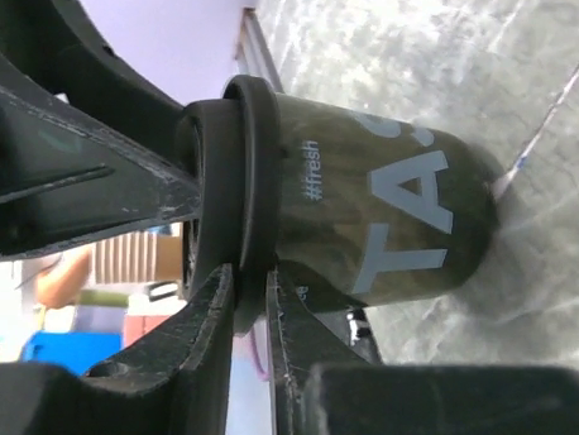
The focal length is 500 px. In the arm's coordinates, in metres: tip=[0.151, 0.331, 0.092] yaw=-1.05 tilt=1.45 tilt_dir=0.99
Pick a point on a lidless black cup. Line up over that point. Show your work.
Lidless black cup: at (388, 206)
Spot straight below the gripper: (343, 280)
Offset right in the picture ≈ 0.007 m
Offset up in the picture ≈ 0.022 m
Picture right, in the arm's axes = (cos(yaw), sin(yaw)) = (cos(-1.05), sin(-1.05)) = (0.498, -0.867)
Picture up, in the arm's axes = (-sin(yaw), cos(yaw)) = (0.867, 0.498)
Move = offset right · picture right + offset up · picture up = 0.007 · (0.498, -0.867) + 0.022 · (0.867, 0.498) = (0.023, 0.005) m
Goal = tip + move = (0.151, 0.331) + (0.023, 0.005) = (0.174, 0.336) m
Length of the move = √(0.023² + 0.005²) = 0.024 m
Lined up already (within 0.02 m)? 0.024 ≥ 0.02, so no
